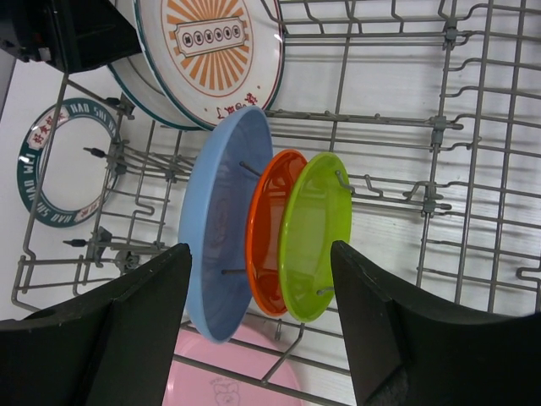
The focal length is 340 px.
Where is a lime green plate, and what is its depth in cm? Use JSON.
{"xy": [316, 219], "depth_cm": 31.3}
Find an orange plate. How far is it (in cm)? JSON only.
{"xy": [279, 178], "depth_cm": 27.4}
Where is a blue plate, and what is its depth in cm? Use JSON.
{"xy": [228, 181], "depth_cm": 28.7}
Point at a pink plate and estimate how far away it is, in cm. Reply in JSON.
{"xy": [192, 386], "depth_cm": 41.3}
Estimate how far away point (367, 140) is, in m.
0.393
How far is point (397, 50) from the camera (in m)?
0.395
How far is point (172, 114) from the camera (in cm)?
32.5
